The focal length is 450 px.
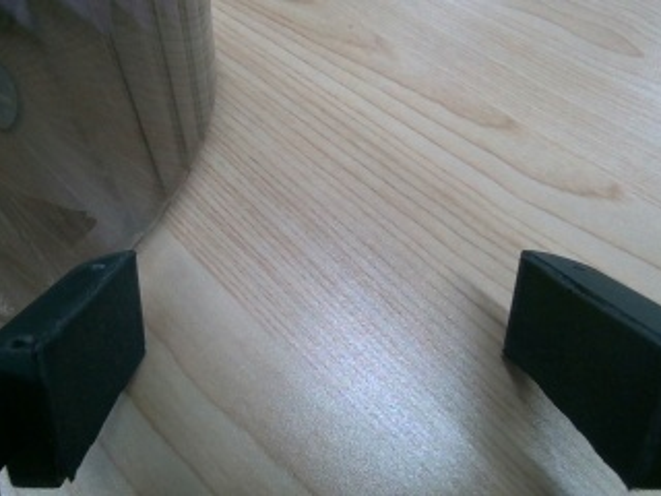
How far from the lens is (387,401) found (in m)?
0.096

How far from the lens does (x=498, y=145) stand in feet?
0.435

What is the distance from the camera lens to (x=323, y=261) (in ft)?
0.363

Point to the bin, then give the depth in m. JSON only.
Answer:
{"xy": [7, 145], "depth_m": 0.067}

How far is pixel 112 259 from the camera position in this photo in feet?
0.278

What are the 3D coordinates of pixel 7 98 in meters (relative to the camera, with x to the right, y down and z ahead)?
(-0.049, -0.023, 0.063)

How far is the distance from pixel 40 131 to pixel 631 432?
0.100m

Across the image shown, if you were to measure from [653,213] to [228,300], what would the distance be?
112 mm

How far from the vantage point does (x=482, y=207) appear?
0.122m

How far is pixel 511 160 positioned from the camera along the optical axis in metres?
0.130

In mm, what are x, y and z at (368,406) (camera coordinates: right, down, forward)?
(8, 33, 95)

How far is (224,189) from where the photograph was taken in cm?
11.9

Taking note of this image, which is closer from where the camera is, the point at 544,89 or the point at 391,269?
the point at 391,269

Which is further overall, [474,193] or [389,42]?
[389,42]

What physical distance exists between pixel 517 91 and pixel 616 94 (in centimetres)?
3.0

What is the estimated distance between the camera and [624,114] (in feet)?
0.466

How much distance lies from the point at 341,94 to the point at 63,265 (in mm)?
92
